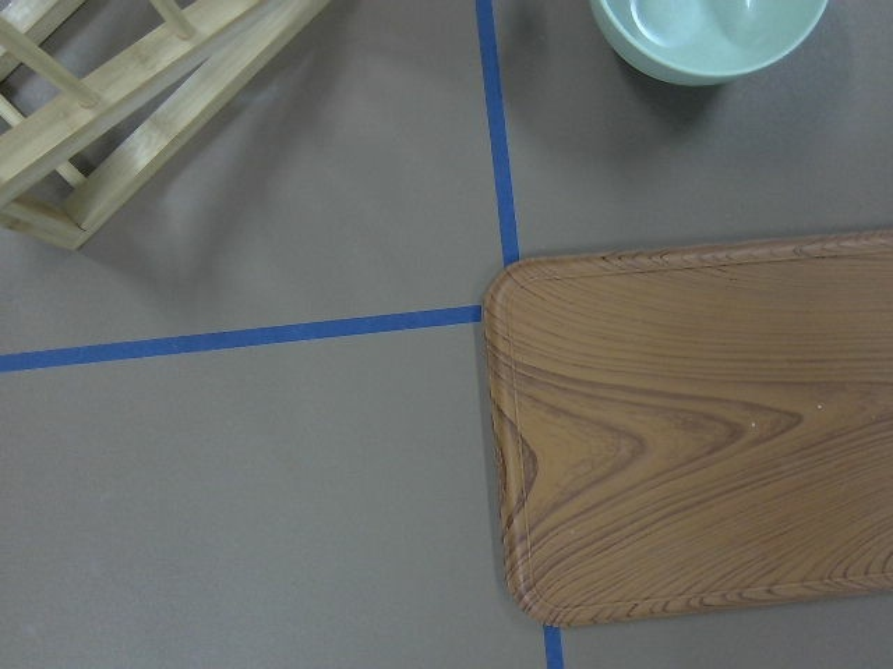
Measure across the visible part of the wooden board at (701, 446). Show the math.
True size ~ 21.2 cm
Opposite edges: (686, 250), (715, 608)
Apparent size = sqrt((715 - 686)**2 + (608 - 250)**2) = 359 px
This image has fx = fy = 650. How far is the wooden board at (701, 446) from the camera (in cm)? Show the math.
Depth = focal length * true size / apparent size = 650 * 21.2 / 359 = 38.4 cm
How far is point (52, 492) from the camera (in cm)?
38.2
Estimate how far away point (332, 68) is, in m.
0.393
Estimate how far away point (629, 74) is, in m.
0.399
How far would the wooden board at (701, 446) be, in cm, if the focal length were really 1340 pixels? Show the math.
Depth = focal length * true size / apparent size = 1340 * 21.2 / 359 = 79.1 cm
